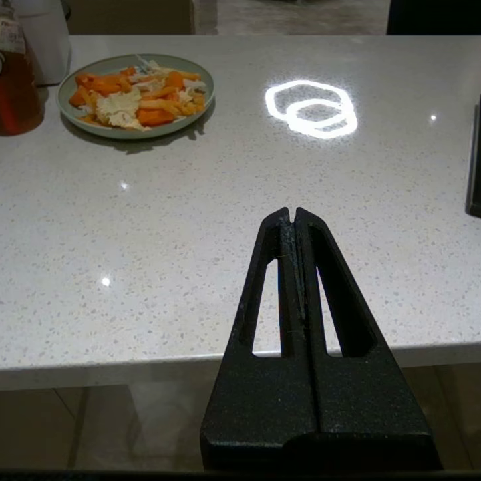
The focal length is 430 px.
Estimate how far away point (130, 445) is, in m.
1.147
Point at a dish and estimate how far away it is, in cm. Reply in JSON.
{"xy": [107, 69], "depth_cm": 63.0}
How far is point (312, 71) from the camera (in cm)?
67.5
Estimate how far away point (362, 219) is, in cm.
45.7
